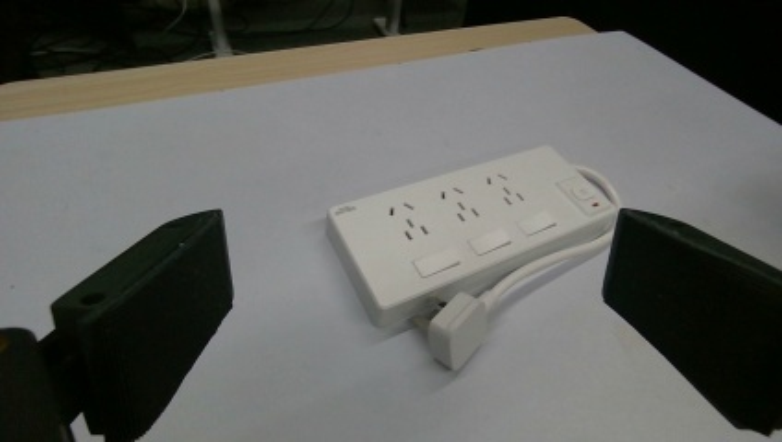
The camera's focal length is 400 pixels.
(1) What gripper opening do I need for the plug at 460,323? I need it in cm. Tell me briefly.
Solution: The plug at 460,323 measures 4.2 centimetres across.
